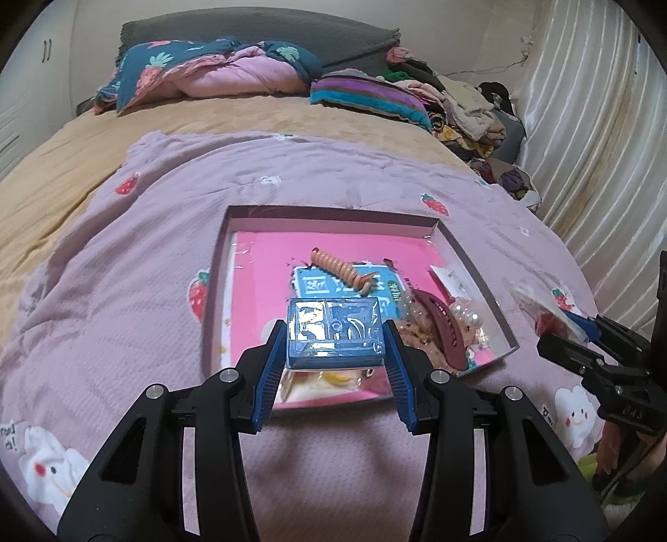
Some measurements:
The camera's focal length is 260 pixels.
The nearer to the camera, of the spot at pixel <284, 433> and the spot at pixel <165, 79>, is the spot at pixel <284, 433>.
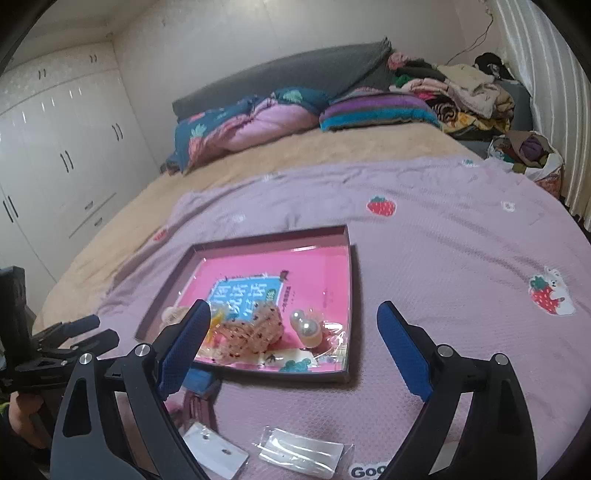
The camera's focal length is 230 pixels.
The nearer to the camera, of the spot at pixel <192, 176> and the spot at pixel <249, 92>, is the spot at pixel <192, 176>.
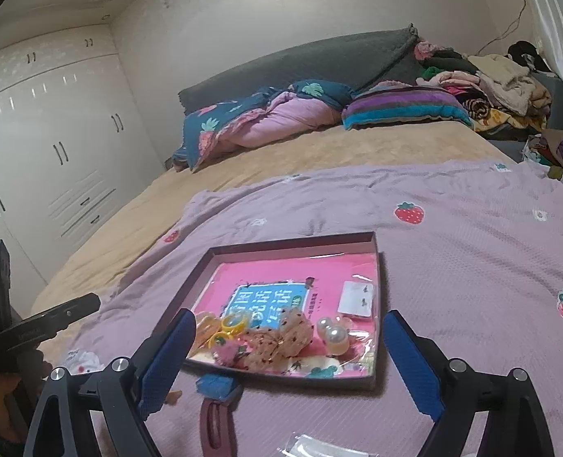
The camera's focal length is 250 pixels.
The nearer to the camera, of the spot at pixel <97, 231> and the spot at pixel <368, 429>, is the spot at pixel <368, 429>.
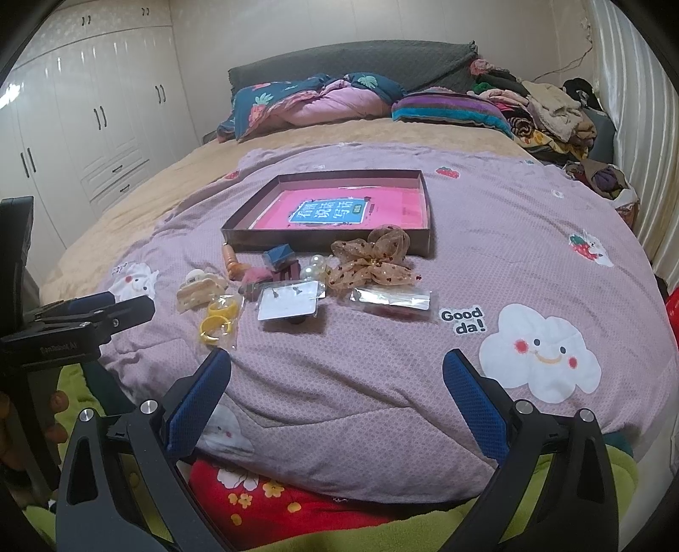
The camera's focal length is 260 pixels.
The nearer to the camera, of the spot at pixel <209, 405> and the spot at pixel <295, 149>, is the spot at pixel <209, 405>.
